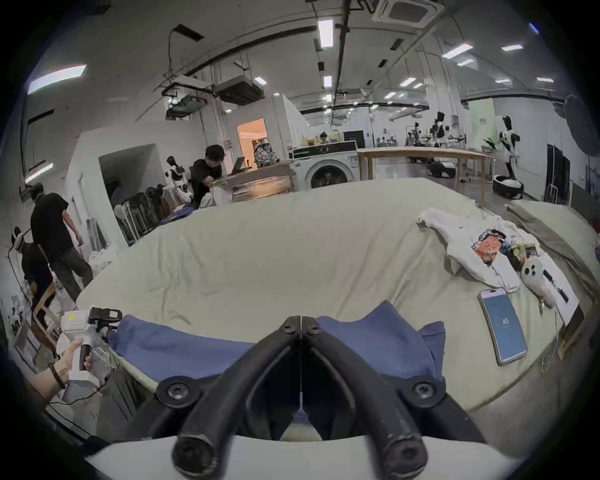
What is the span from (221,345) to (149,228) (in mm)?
5450

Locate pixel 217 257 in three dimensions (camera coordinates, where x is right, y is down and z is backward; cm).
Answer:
(-26.7, 5.7, -53.9)

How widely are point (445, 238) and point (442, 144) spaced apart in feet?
14.207

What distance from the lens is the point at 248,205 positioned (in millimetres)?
1041

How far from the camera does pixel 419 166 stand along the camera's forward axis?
467.9 centimetres

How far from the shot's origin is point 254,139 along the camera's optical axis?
20.709ft

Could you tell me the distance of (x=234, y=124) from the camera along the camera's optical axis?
5.634 metres

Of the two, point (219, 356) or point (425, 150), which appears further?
point (425, 150)

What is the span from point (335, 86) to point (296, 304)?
896.4 centimetres

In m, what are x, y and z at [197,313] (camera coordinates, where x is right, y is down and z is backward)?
(-0.235, 0.167, -0.341)

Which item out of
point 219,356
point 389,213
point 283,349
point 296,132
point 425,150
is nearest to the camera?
point 283,349

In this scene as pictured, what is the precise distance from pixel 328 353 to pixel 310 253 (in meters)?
0.387

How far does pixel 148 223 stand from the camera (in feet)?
12.573

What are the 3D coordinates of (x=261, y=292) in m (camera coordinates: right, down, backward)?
(-0.084, 0.113, -0.373)

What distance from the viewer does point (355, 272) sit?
0.367 metres

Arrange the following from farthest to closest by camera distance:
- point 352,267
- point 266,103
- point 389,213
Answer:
point 266,103 > point 389,213 > point 352,267

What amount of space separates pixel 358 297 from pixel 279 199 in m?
0.814

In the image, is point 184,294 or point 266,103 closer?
point 184,294

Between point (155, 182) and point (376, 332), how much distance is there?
244.93 inches

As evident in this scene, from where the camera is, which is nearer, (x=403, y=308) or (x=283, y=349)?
(x=283, y=349)

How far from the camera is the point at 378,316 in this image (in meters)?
0.253

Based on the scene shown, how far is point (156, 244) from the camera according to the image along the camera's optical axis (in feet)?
2.522

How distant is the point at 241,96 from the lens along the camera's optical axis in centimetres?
441.0
